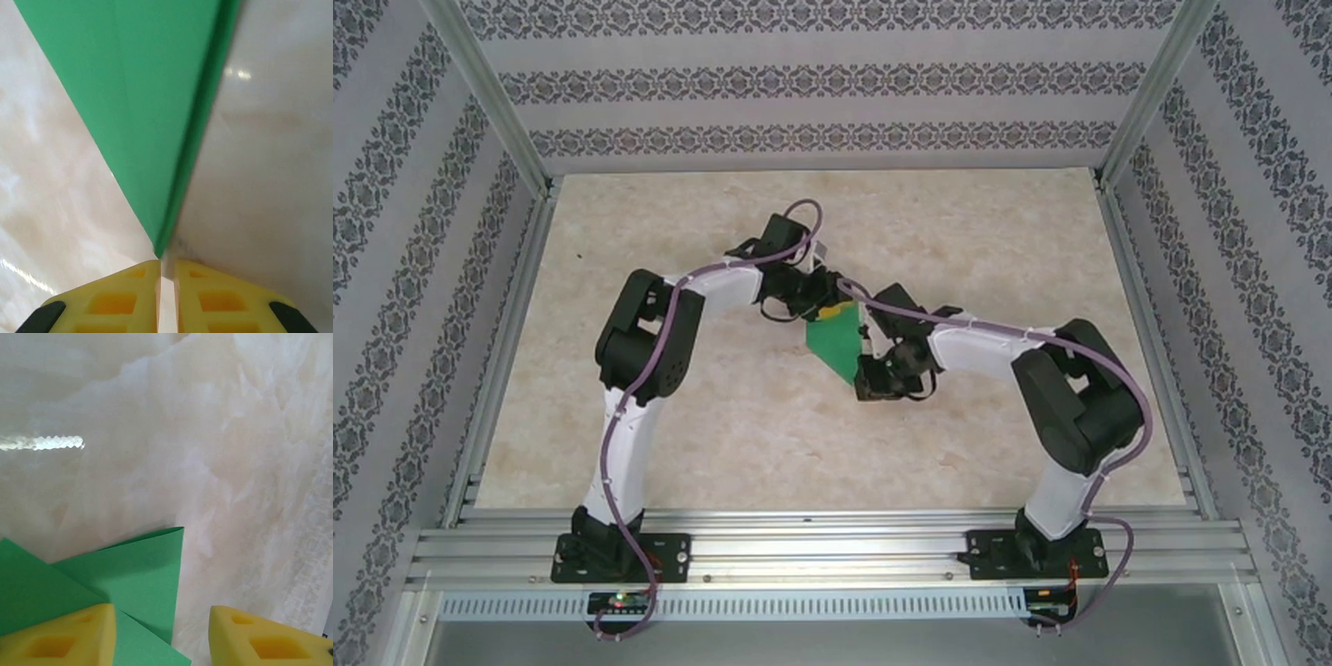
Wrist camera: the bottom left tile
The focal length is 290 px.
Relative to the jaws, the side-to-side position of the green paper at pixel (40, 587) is 1.2 in left.
